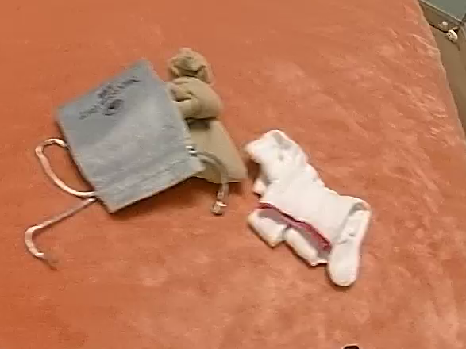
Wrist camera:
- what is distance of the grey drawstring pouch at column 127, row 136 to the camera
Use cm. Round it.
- 32 cm, roughly.
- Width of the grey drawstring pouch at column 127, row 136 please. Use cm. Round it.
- About 8 cm across.
